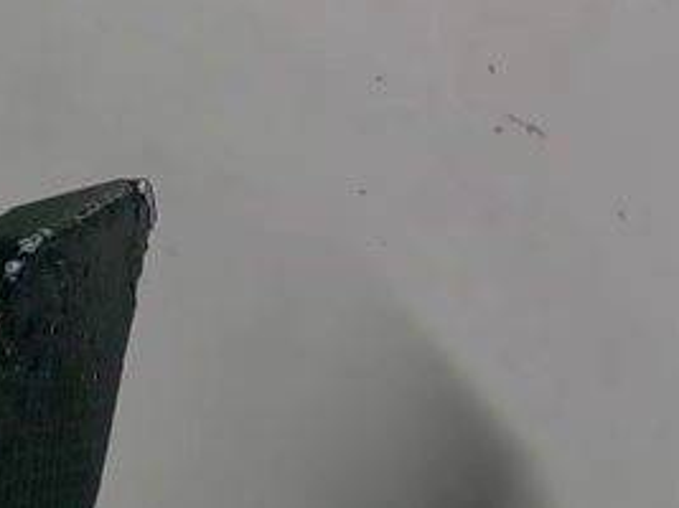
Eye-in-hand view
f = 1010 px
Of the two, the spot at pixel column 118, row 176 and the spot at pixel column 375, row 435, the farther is the spot at pixel column 118, row 176.
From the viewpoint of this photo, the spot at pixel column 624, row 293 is 14.9cm away.
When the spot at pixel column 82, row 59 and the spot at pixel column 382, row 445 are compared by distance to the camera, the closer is the spot at pixel column 382, row 445.
